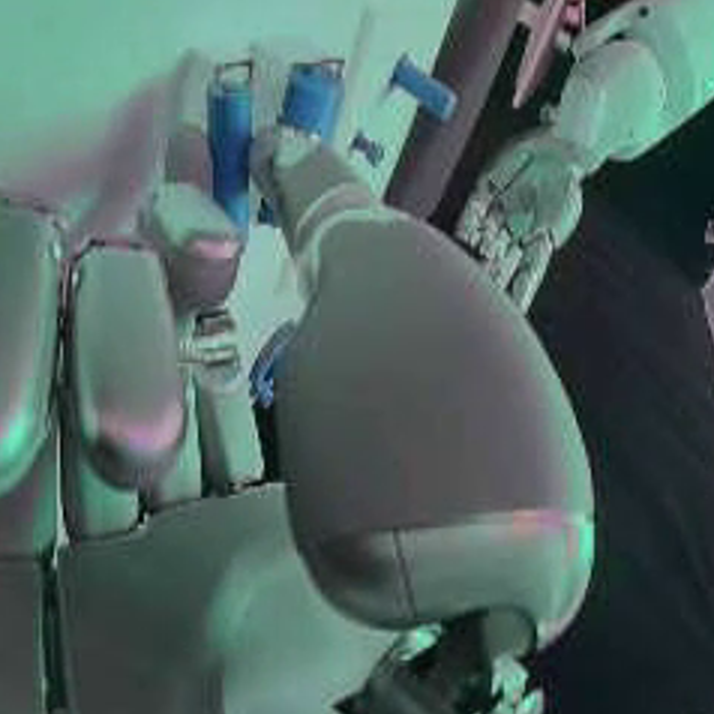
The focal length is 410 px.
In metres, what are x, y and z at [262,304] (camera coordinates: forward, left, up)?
(0.285, 0.068, 0.030)

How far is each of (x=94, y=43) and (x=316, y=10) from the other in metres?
0.106

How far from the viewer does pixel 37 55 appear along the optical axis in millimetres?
68

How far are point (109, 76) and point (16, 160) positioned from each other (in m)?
0.035

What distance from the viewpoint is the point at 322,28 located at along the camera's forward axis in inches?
6.38

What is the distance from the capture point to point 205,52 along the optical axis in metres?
0.117

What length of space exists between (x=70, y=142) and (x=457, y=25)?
0.346 metres

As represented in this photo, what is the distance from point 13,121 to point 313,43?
0.136m

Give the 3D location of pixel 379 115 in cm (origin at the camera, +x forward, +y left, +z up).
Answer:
(26.7, -2.0, 13.5)

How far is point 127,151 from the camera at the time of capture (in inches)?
4.47

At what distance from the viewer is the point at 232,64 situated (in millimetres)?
118

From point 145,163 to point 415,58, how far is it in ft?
0.740

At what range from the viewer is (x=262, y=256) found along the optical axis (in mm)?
240

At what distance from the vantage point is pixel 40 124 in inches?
3.15

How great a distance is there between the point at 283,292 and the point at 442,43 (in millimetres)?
221

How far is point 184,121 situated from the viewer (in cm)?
12.8

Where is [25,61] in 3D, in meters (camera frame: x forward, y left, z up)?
(0.066, 0.082, 0.058)

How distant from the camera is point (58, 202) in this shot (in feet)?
0.328
